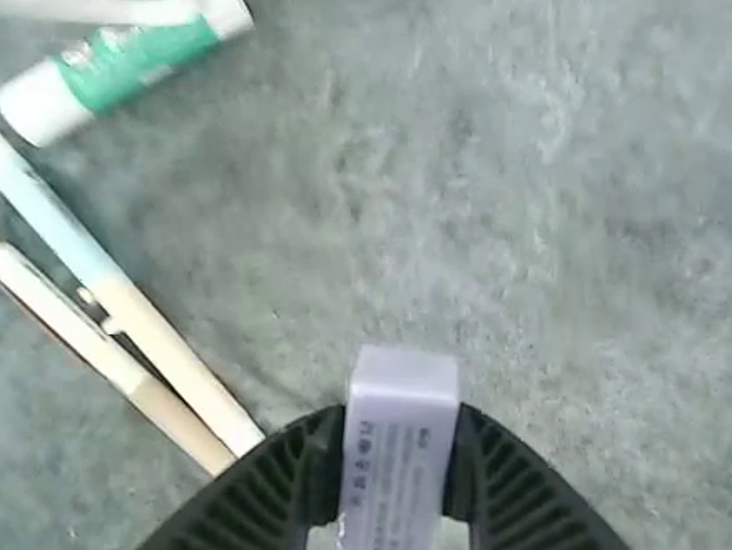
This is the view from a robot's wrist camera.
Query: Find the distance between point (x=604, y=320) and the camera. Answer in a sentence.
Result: The image puts point (x=604, y=320) at a depth of 0.25 m.
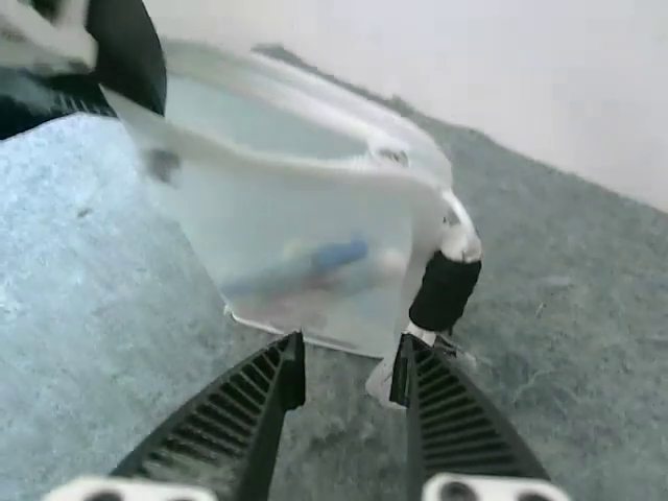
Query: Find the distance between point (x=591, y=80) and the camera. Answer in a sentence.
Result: The image puts point (x=591, y=80) at a depth of 0.39 m.
